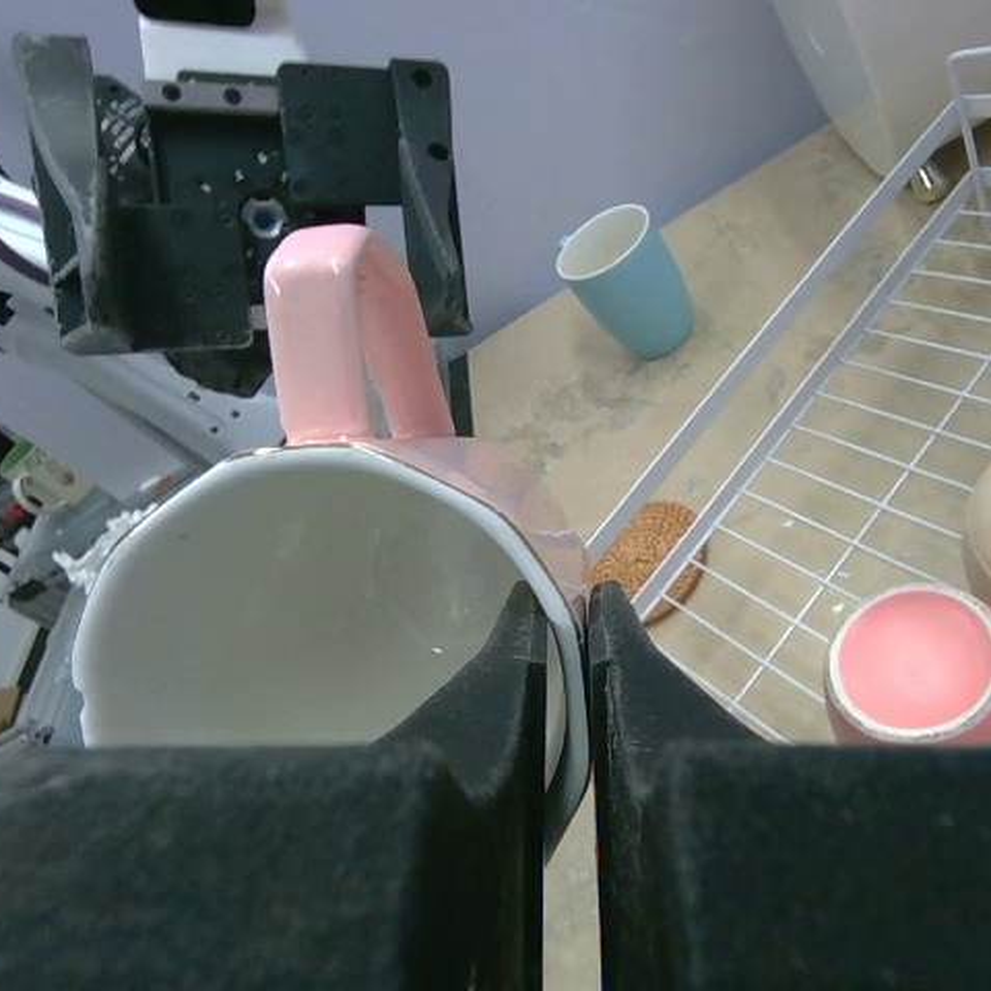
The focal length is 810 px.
the light-blue cup seen at <616, 263>_width (inches) = 3
the light-blue cup seen at <616, 263> real-world length (inches) = 5
the pale pink faceted ceramic mug seen at <928, 665> camera range (inches) = 10
